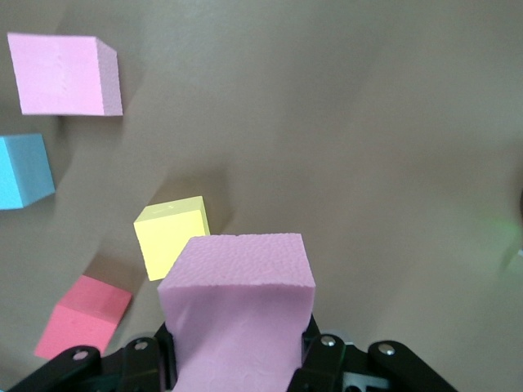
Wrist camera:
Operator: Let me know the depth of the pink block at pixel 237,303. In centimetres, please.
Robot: 12.2 cm.
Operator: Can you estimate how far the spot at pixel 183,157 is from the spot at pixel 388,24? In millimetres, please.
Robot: 263 mm.
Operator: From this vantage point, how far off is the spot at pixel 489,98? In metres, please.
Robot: 0.377 m.
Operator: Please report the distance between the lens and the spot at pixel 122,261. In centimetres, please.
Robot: 35.7 cm.
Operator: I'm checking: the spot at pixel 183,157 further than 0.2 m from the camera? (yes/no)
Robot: Yes.
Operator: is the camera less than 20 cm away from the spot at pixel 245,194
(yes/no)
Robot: No.
